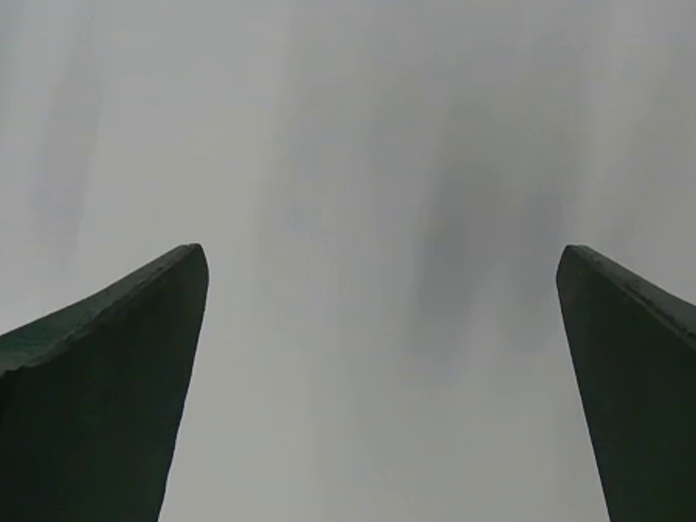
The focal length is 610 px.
**Question:** please estimate depth for the spot at (267, 5)
Report lengths in centimetres.
**Answer:** 36.4 cm

**Question:** What's the depth to the spot at (196, 154)? Report lengths in centimetres.
**Answer:** 36.9 cm

**Question:** I need to know which of the spot at (458, 216) and the spot at (103, 93) is farther from the camera.
**Answer:** The spot at (103, 93)

**Question:** How much farther off is the spot at (106, 37) than the spot at (168, 301)? Report lengths in centimetres.
**Answer:** 27.5 cm

**Question:** From where this photo was taken, how far away is the spot at (275, 19)? Report lengths in centimetres.
**Answer:** 36.2 cm

**Question:** how far between the spot at (168, 301) and the spot at (458, 216)
Report lengths in centimetres.
**Answer:** 21.5 cm

